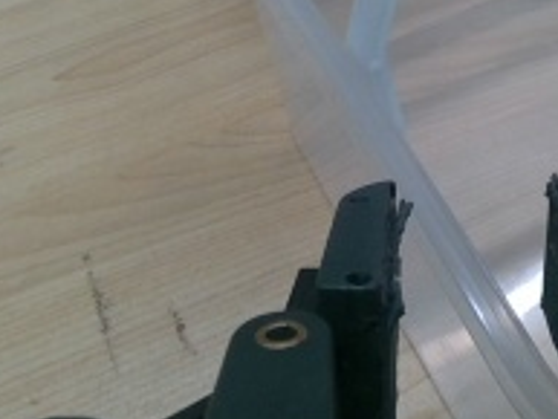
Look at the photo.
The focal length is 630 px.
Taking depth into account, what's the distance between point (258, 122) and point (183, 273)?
6.2 centimeters
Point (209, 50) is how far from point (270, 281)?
approx 10.2 centimeters
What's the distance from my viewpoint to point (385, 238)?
That's 8.6 centimeters.
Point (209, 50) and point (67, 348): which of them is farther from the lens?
I think point (209, 50).
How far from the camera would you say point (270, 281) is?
Depth: 20.3 centimeters.
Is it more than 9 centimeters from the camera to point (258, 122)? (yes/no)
Yes.
